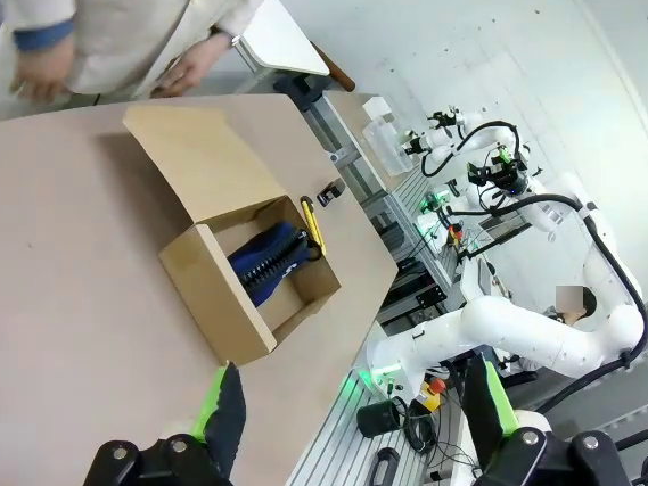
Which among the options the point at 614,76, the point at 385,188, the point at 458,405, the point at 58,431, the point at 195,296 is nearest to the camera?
the point at 58,431

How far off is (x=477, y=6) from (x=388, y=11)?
2.396 ft

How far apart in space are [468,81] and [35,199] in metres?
3.225

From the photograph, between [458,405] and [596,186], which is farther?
[596,186]

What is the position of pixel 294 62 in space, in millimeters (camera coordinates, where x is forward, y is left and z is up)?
(1291, 100, 607)

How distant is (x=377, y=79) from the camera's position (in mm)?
3235

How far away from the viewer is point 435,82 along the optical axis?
3.084 meters

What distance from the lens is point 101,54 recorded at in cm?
53.5

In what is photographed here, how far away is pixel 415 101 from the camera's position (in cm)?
319.4

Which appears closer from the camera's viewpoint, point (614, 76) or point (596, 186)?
point (614, 76)

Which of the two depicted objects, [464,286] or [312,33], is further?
[312,33]

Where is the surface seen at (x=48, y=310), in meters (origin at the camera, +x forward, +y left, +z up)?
(0.361, 0.289, -0.069)

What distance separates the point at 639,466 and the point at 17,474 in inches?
121.76

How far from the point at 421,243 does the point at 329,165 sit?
0.976 metres

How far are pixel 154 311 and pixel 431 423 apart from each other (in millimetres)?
913

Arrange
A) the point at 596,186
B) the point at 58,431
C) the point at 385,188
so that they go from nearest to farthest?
the point at 58,431 < the point at 385,188 < the point at 596,186

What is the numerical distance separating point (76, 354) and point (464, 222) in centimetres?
237.4

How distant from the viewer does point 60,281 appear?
38.8 cm

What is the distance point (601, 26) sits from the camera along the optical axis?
2297 millimetres

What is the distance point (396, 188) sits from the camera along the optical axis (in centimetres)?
203.3

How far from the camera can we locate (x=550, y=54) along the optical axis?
103.74 inches

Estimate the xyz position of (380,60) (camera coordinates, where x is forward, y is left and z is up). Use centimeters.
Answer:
(316.6, -46.7, 150.7)

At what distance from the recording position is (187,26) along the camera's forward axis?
590 mm
